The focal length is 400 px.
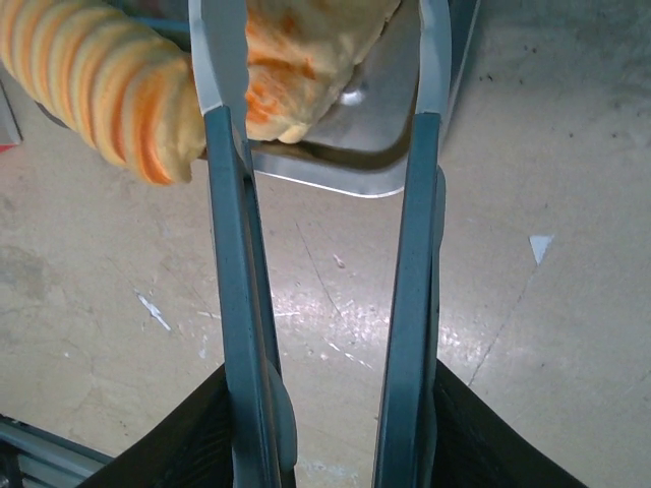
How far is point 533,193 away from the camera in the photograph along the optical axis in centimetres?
17.9

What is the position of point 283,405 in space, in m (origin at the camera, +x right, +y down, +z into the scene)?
(-0.010, 0.037, 0.089)

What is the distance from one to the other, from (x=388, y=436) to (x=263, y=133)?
136 millimetres

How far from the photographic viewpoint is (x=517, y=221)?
0.184 meters

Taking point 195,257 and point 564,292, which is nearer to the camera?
point 564,292

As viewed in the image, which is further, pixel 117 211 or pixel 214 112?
pixel 117 211

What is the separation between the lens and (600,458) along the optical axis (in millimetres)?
200

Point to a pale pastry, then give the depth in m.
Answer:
(305, 61), 0.158 m

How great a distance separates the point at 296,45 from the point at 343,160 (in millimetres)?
64

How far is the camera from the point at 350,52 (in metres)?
0.165

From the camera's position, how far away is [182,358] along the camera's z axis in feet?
0.917

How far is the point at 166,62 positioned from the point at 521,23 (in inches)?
6.06

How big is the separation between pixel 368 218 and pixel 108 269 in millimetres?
194

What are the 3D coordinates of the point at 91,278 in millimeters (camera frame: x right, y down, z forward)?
(-172, 27, 290)

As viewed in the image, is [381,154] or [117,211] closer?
[381,154]

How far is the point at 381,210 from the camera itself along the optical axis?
0.204 m

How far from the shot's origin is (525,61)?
0.167 meters

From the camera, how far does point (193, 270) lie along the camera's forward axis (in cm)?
25.6
